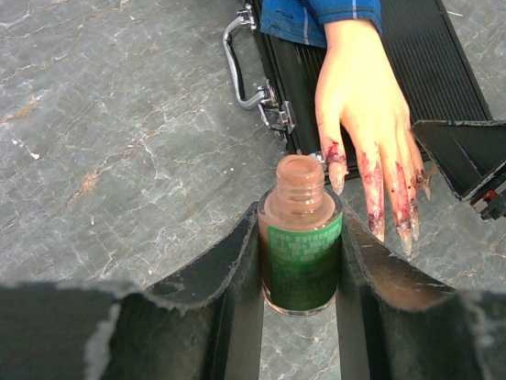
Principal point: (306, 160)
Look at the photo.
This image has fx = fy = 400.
Determine the 3D coordinates of the metal handle in the camera frame, defined as x right, y down, z forward, and express them in cm.
(-7.8, -10.4, 42.9)

pos of the open polish bottle relative to cam, x right, y down, z forward, in cm
(-0.2, 2.3, 10.9)

